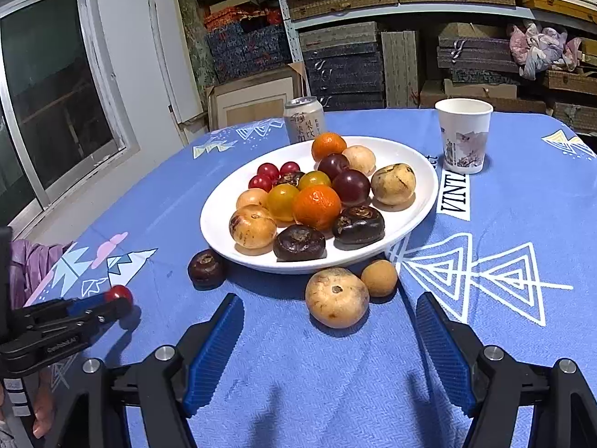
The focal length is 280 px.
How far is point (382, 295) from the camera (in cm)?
19.9
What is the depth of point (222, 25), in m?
1.301
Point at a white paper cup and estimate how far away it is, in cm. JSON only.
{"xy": [462, 118], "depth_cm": 27.8}
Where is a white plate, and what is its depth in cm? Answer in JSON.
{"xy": [219, 207], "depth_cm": 31.2}
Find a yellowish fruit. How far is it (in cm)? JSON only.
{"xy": [378, 275], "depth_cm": 19.9}
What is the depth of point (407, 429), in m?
0.124
